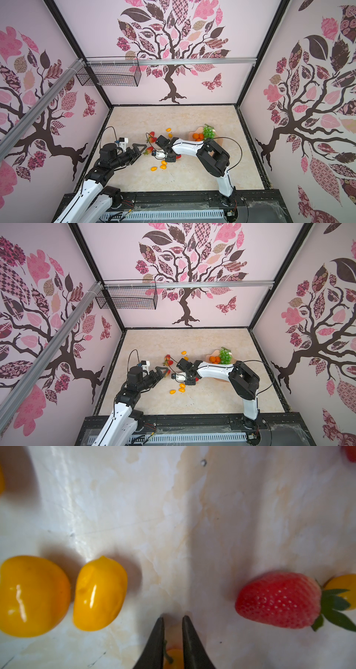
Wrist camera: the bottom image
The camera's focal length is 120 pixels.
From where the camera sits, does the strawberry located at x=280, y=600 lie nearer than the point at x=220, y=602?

yes

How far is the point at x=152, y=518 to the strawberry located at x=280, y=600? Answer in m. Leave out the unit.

0.097

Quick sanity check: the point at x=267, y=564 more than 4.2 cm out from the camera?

yes

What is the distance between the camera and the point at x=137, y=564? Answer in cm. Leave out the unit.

8.0

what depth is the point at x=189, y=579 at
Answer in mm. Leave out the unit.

91

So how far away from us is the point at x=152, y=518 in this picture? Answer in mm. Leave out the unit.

74

